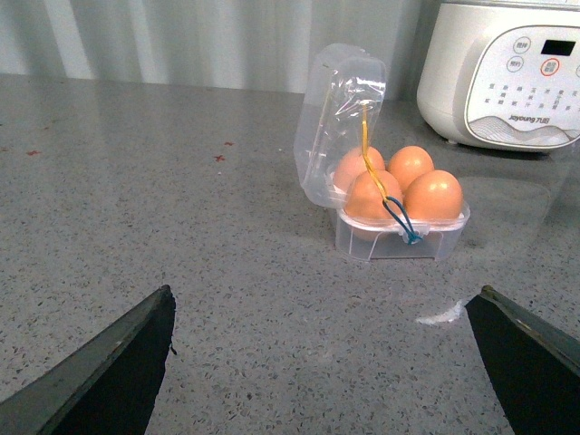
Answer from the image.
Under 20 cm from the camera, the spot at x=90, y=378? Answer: Yes.
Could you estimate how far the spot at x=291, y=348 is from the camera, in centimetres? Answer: 20.2 cm.
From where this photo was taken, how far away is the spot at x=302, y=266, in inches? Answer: 10.3 in.
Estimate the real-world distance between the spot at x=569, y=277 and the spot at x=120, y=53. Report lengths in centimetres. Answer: 76.5 cm.
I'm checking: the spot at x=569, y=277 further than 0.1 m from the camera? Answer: Yes.
